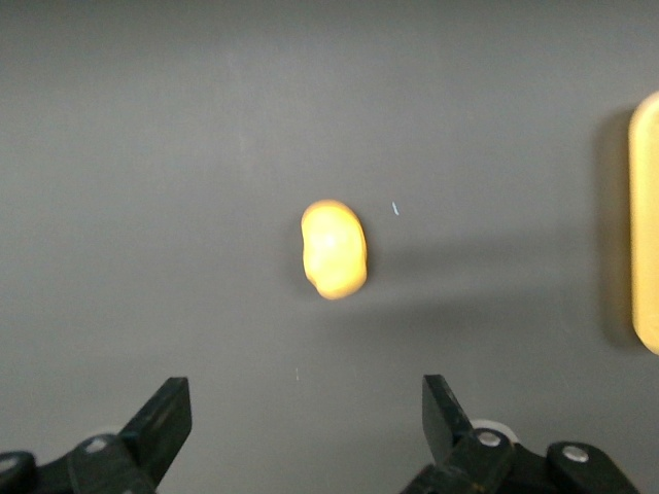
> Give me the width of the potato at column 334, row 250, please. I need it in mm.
approx. 65 millimeters
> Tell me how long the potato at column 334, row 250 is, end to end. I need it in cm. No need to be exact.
approx. 10 centimeters
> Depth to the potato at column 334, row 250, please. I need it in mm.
approx. 394 millimeters
